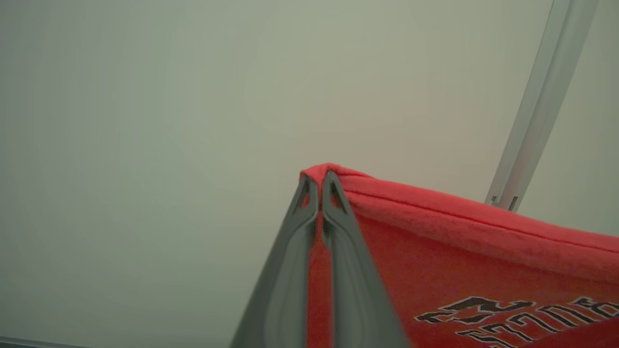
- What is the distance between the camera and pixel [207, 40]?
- 304 mm
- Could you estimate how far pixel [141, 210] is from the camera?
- 373 mm
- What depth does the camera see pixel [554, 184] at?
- 380 mm
